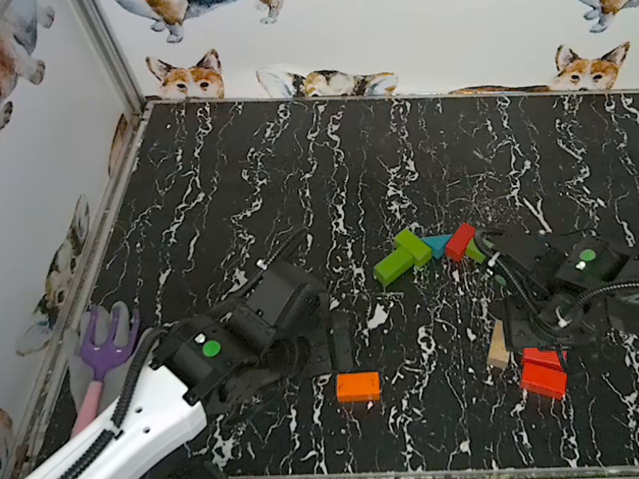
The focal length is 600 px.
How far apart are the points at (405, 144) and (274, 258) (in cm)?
58.8
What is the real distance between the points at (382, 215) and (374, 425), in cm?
35.1
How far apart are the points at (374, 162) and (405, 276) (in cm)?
24.8
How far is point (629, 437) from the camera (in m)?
0.825
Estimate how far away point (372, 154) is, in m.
1.151
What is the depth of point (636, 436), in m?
0.825
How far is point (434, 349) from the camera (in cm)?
90.4
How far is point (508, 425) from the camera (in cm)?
83.4
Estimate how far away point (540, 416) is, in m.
0.843
